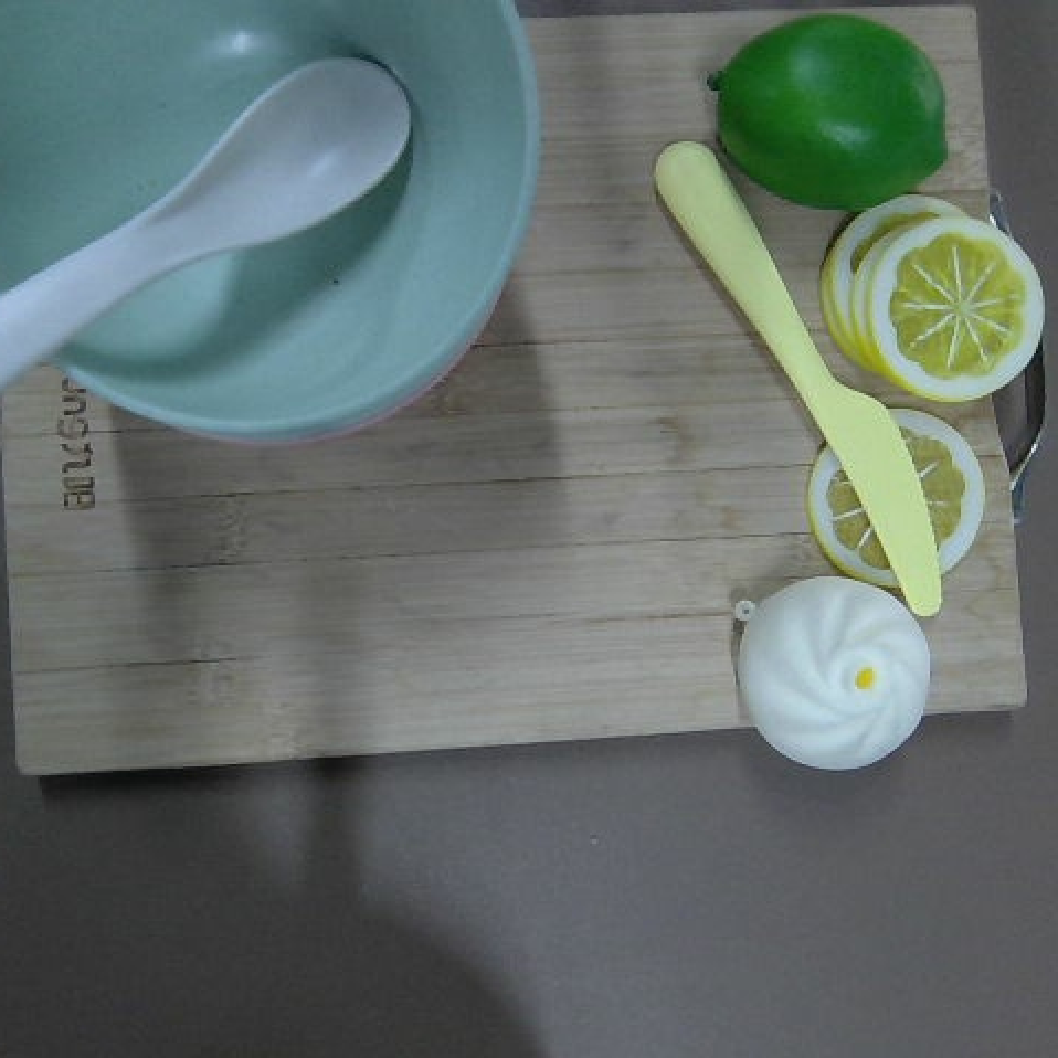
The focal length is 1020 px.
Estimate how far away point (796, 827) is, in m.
0.348
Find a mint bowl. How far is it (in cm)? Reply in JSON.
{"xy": [67, 111], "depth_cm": 25.5}
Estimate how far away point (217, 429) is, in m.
0.234
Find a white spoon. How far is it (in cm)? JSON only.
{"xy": [321, 138], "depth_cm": 26.9}
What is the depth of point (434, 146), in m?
0.272
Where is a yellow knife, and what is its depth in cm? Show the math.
Pixel: (858, 425)
Opposite edges: (677, 143), (940, 578)
Size in pixels = sqrt((940 - 677)^2 + (578 - 143)^2) = 508 px
Real size: about 16.6 cm
Depth = focal length * real size / size in pixels = 1020 * 16.6 / 508 = 33.3 cm
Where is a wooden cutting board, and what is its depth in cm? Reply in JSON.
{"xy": [513, 564], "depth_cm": 33.4}
